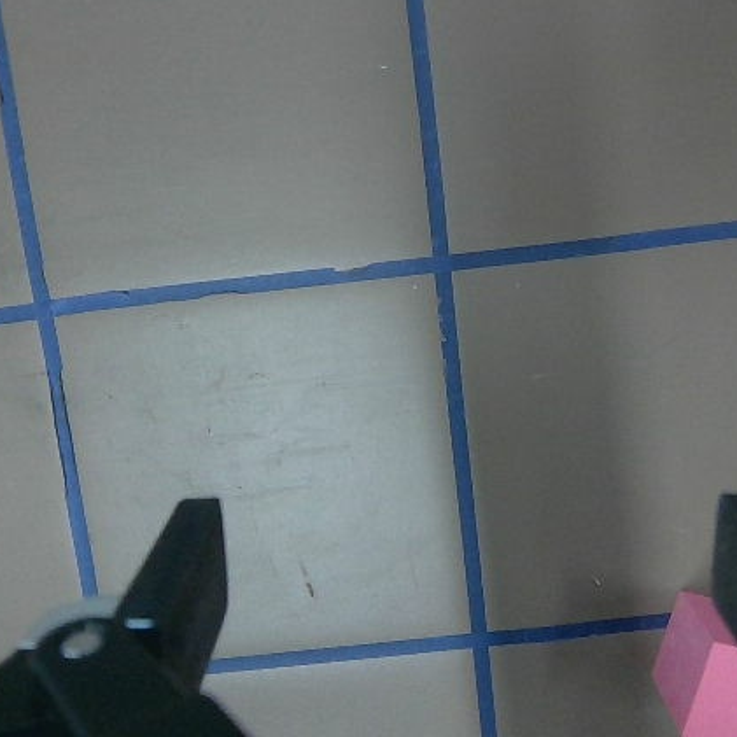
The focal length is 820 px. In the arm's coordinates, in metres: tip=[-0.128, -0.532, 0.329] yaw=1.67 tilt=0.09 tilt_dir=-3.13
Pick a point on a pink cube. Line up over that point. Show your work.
Pink cube: at (716, 697)
Spot straight below the gripper: (438, 317)
Gap right in the picture: about 0.148 m
Gap up in the picture: about -0.203 m
Picture right, in the arm's axes = (cos(yaw), sin(yaw)) = (cos(1.67), sin(1.67)) = (-0.099, 0.995)
Picture up, in the arm's axes = (-sin(yaw), cos(yaw)) = (-0.995, -0.099)
Move = gap right * picture right + gap up * picture up = 0.148 * (-0.099, 0.995) + (-0.203) * (-0.995, -0.099) = (0.187, 0.167) m
Target = tip + move = (-0.128, -0.532) + (0.187, 0.167) = (0.059, -0.365) m
Length of the move = sqrt(0.187^2 + 0.167^2) = 0.251 m
Lined up already (within 0.02 m)? 0.251 >= 0.02, so no
